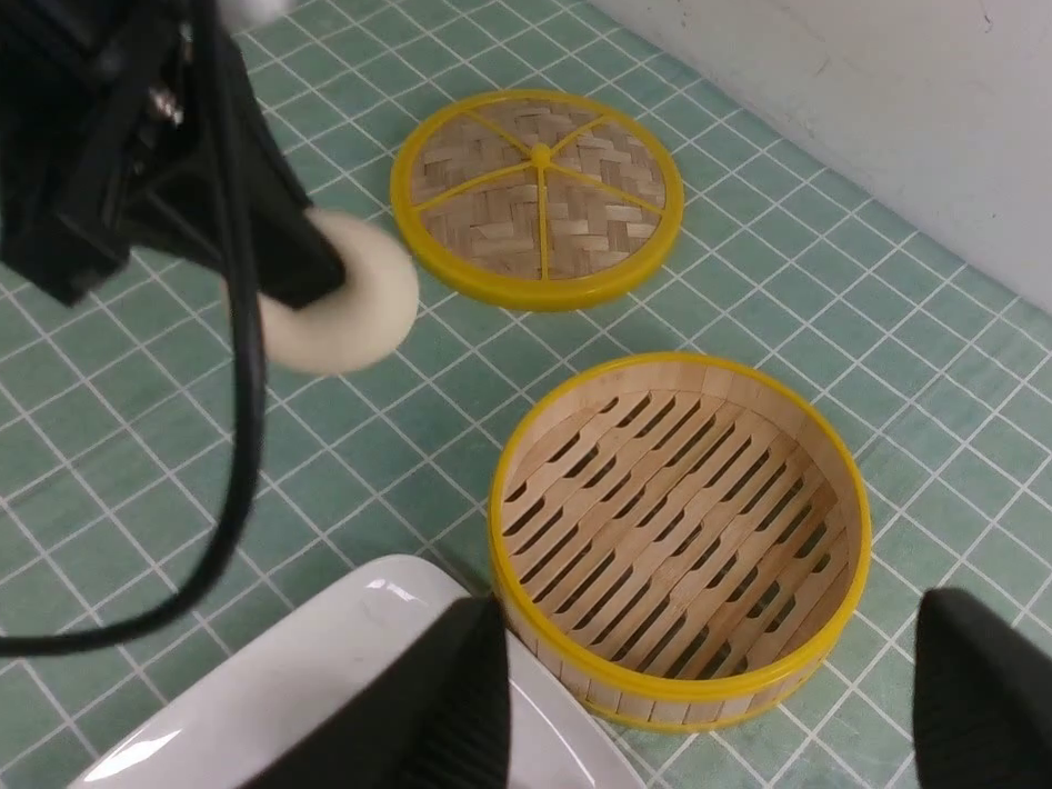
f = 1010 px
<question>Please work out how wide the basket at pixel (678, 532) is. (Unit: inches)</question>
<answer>Roughly 9.0 in.</answer>
